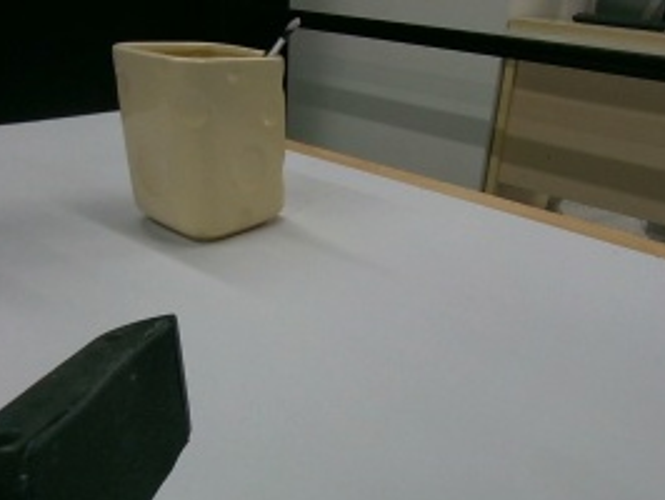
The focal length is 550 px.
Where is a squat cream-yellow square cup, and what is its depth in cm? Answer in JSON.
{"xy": [201, 93], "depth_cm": 30.0}
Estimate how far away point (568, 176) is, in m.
1.45
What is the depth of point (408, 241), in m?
0.38
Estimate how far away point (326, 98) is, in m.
1.73
